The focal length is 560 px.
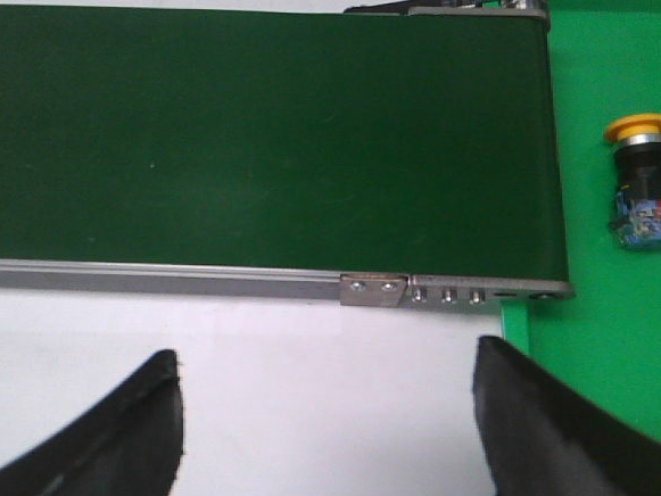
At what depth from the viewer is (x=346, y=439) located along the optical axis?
0.317 meters

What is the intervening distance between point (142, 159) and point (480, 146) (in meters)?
0.175

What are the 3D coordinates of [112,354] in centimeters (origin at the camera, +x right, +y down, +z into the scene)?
(-12.8, 6.2, 32.9)

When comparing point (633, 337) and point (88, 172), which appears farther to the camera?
point (633, 337)

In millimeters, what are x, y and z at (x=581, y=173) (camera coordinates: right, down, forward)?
(160, -48, 361)

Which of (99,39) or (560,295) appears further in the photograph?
(99,39)

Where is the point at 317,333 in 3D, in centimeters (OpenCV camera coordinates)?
(-0.7, 5.1, 33.4)

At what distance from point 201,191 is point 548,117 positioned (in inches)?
7.29

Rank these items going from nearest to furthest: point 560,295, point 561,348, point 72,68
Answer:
point 560,295 → point 72,68 → point 561,348

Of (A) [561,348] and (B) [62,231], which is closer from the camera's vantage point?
(B) [62,231]

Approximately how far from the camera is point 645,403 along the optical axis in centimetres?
31.9

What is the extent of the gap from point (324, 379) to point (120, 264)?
13.2cm

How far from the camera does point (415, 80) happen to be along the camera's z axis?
30.1 cm

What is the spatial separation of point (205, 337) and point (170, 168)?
0.105 meters

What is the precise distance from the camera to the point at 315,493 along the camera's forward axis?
30.9 cm

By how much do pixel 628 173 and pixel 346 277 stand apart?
0.189m

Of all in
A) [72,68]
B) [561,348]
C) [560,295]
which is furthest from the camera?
[561,348]

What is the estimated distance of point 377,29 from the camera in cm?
31.0

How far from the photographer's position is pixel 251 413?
0.321 metres

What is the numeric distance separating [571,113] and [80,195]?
0.306 m

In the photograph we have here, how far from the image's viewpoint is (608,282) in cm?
34.0

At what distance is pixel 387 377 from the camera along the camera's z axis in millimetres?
327

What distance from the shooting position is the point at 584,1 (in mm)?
388
